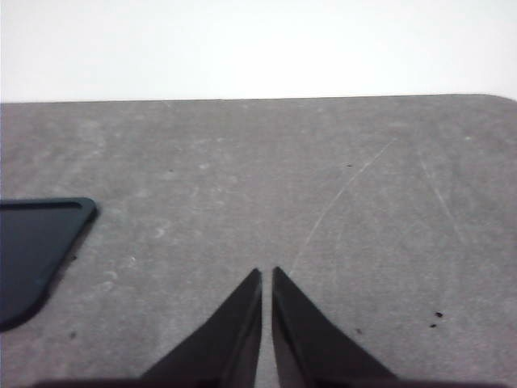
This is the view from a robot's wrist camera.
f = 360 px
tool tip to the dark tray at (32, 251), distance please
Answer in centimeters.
around 28.2cm

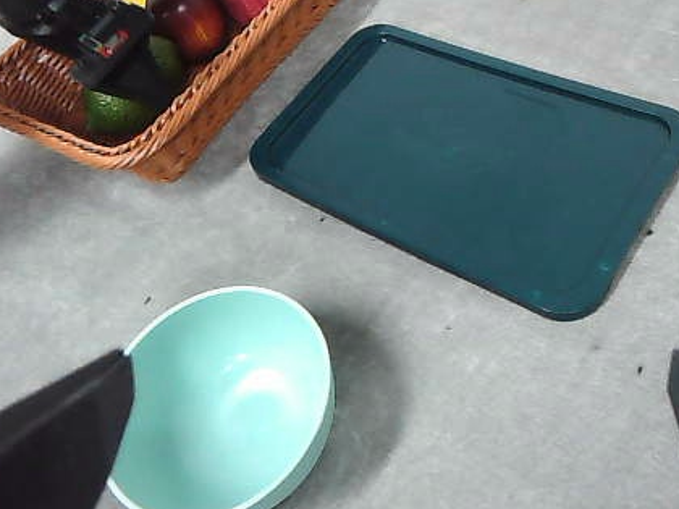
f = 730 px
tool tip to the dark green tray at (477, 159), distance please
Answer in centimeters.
around 36.0cm

